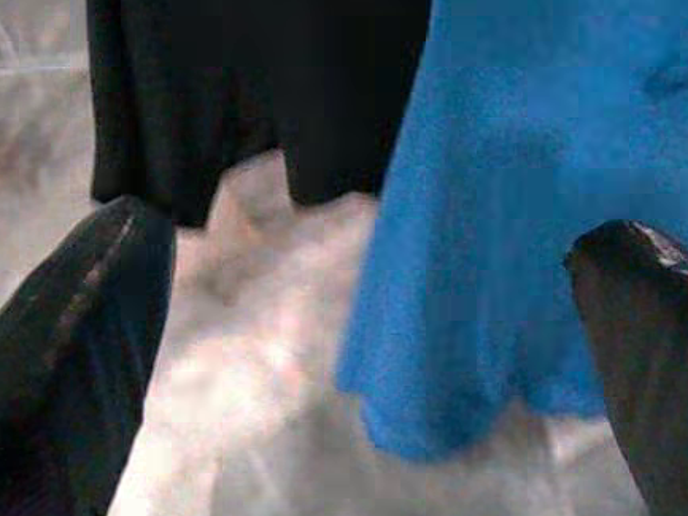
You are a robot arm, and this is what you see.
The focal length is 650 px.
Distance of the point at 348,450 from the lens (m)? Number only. 0.883
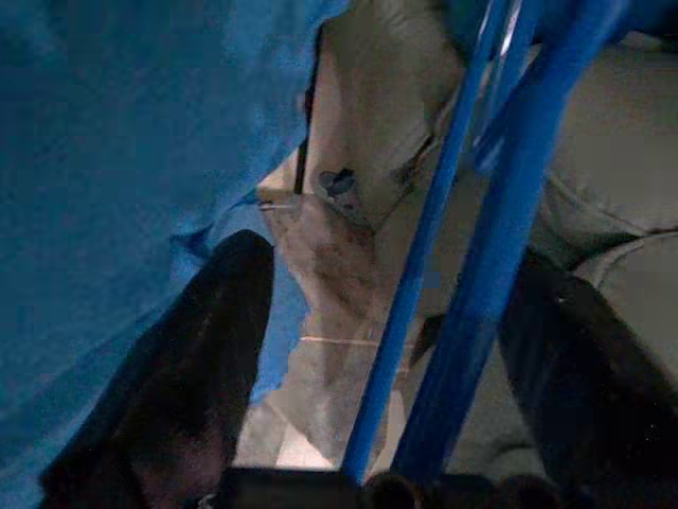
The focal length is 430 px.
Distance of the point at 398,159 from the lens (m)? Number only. 0.572
